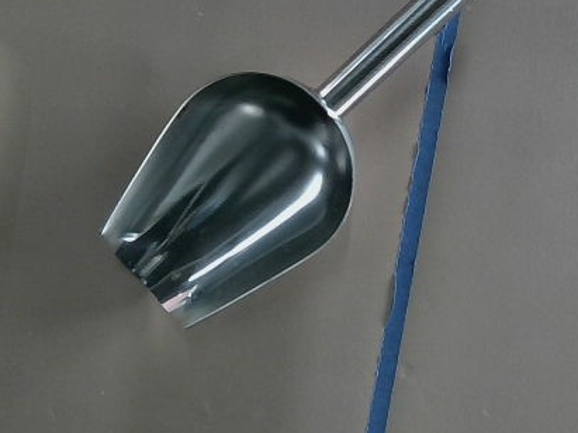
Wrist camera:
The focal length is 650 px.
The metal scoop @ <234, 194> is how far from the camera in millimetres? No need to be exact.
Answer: 333
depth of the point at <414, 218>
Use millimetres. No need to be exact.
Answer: 346
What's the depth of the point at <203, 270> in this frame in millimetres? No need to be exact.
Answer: 348
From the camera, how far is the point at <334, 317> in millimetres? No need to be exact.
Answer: 359
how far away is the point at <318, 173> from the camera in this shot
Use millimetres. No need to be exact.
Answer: 320
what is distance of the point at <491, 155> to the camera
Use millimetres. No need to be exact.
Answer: 336
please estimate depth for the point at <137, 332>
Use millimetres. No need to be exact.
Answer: 377
